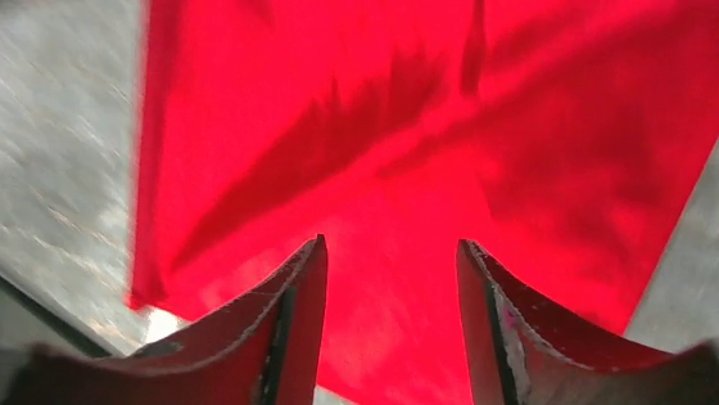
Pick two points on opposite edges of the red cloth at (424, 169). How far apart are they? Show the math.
True size ≈ 25.0 cm
Edge pixels: (143, 135), (685, 201)
Size in the image = √((685 - 143)² + (201 - 135)²) = 546 px
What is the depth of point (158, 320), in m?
0.294
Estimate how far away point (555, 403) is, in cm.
6.0
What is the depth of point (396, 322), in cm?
23.1
